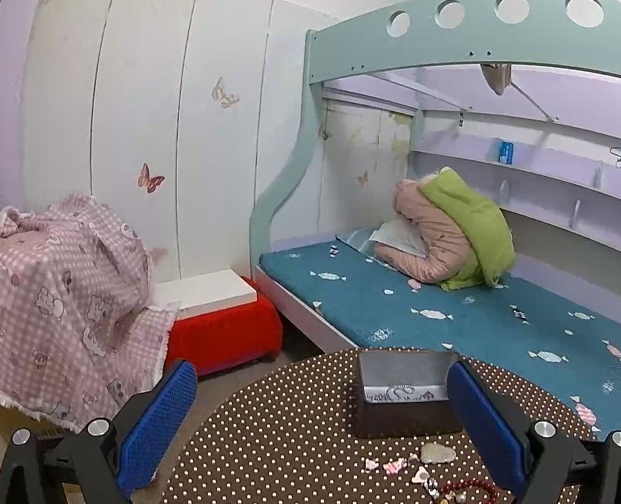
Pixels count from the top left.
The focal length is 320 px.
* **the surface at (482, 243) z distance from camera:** 1307 millimetres
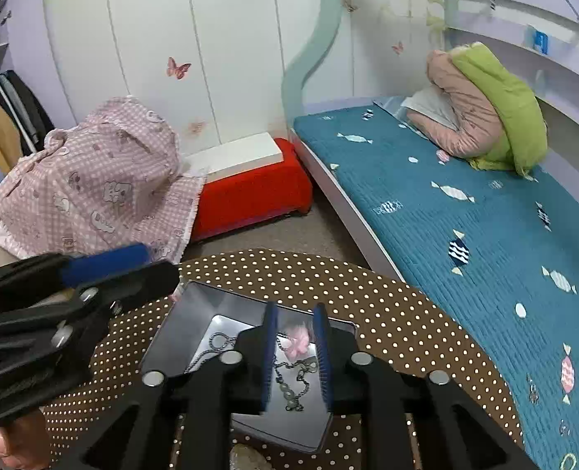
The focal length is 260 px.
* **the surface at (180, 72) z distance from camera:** 992 millimetres
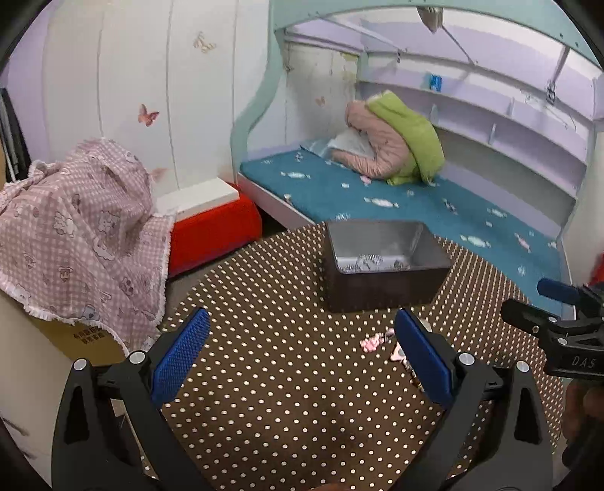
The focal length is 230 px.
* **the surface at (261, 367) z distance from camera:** 204 millimetres
